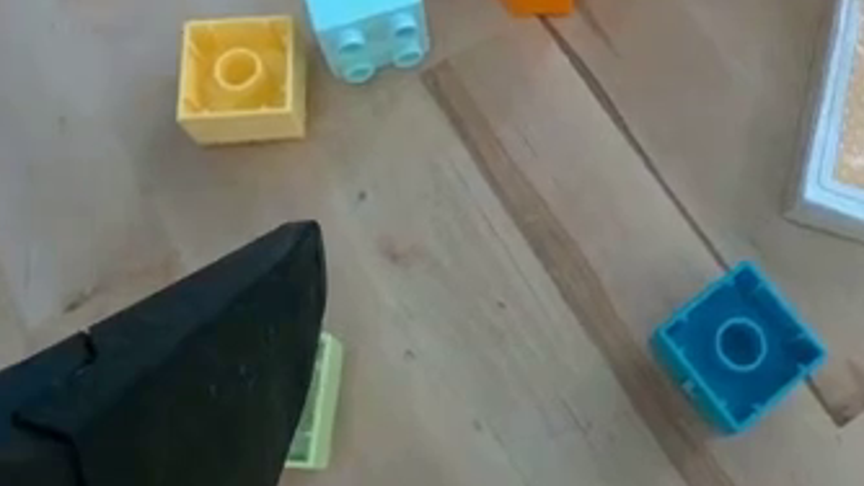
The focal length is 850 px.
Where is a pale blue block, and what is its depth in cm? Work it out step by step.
Position in the image: (368, 19)
Edges: (315, 34), (423, 4)
Apparent span = √((423 - 315)² + (34 - 4)²) = 112 px
Actual span ≈ 3.1 cm
Depth = focal length · actual span / apparent span = 850 · 3.1 / 112 = 23.5 cm
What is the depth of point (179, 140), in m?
0.26
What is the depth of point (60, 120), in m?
0.26
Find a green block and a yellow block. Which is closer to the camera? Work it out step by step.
Green block: pixel (322, 433), depth ≈ 21.1 cm
Yellow block: pixel (241, 104), depth ≈ 24.1 cm
Depths: 21.1 < 24.1
Closer to the camera: green block
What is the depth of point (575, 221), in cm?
25.0
